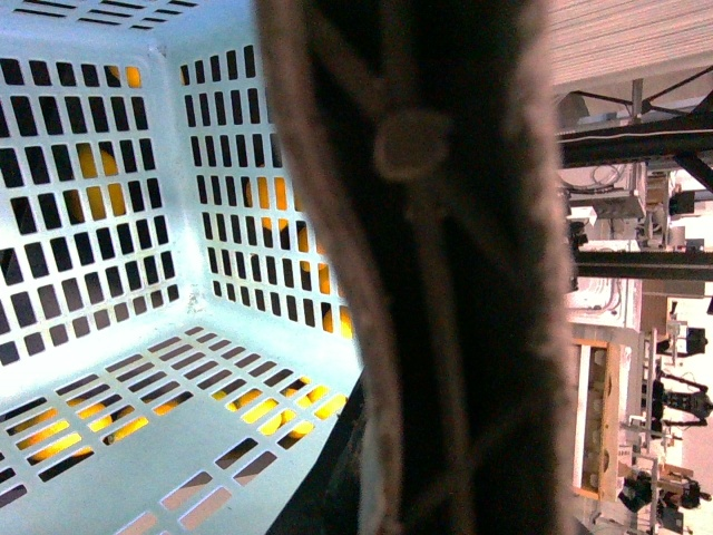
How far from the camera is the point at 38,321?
0.112 meters

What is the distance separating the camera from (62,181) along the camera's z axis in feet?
0.354

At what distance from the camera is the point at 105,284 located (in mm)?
119

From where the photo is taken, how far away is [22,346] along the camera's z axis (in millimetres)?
112

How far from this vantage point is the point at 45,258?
109 millimetres

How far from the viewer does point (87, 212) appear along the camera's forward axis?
0.113 m
